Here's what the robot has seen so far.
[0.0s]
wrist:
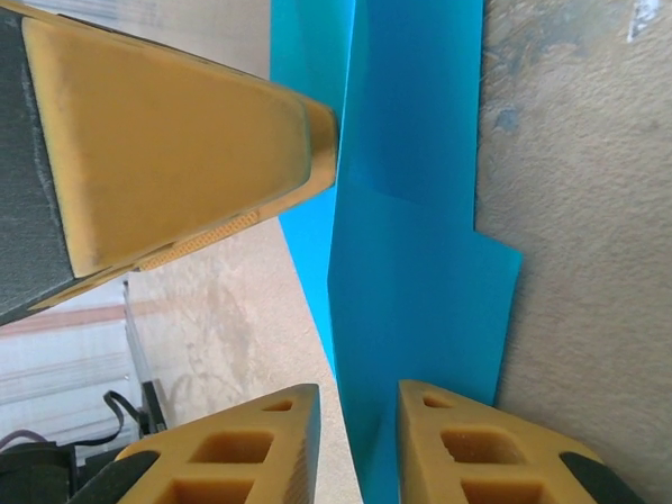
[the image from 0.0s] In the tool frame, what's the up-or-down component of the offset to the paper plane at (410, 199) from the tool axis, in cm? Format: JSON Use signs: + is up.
{"up_cm": 4.1}
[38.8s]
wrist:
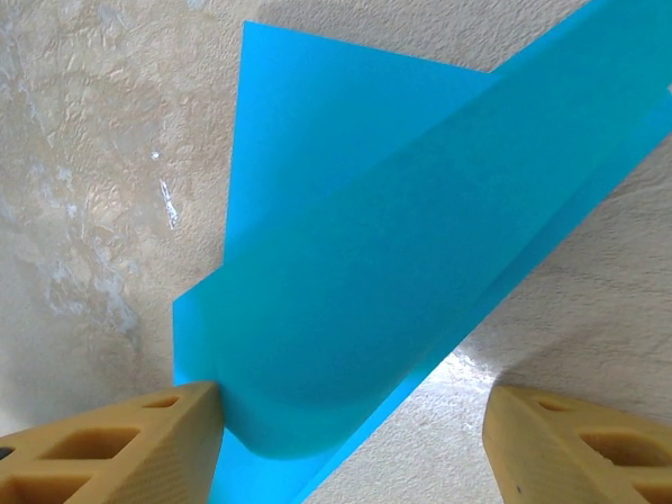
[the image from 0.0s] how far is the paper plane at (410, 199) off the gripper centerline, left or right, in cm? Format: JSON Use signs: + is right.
{"right_cm": 1.0}
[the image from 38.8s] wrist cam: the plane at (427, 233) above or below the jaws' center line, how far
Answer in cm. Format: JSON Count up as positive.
{"up_cm": 3.7}
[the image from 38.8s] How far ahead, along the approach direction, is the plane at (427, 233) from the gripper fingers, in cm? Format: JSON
{"answer_cm": 0.6}
